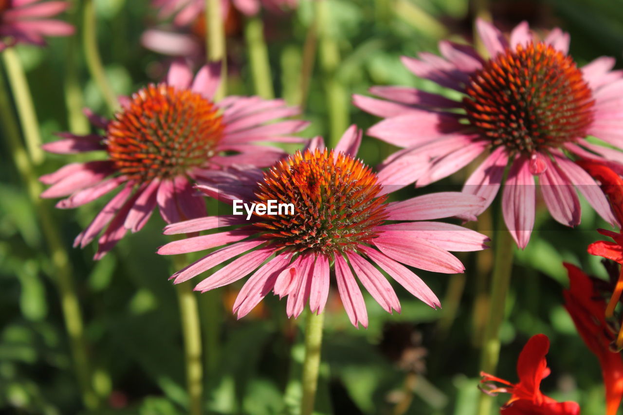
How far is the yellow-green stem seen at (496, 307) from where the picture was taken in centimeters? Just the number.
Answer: 28.5
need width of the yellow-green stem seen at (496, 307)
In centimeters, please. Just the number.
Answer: 0.5
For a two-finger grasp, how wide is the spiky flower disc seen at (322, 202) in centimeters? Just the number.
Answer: 3.6
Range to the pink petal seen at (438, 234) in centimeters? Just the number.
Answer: 25.3
